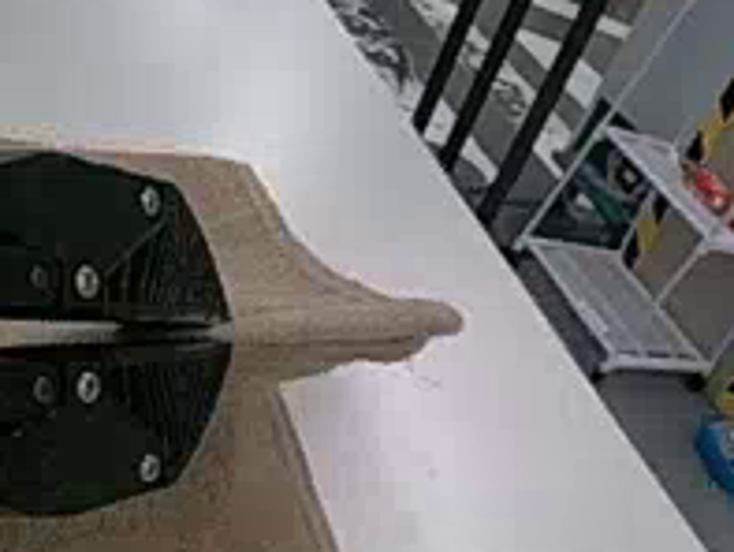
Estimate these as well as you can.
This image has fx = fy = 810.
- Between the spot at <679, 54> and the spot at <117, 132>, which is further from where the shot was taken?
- From the camera's viewpoint, the farther of the spot at <117, 132> and the spot at <679, 54> is the spot at <679, 54>.
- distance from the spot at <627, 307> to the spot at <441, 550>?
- The straight-line distance between the spot at <627, 307> and the spot at <441, 550> is 209.5 cm.
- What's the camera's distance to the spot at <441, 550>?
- The spot at <441, 550> lies at roughly 34.0 cm from the camera.
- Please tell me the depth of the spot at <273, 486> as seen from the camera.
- The picture puts the spot at <273, 486> at a depth of 32.1 cm.
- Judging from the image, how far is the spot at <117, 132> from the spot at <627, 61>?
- The spot at <117, 132> and the spot at <627, 61> sit about 236.6 cm from each other.
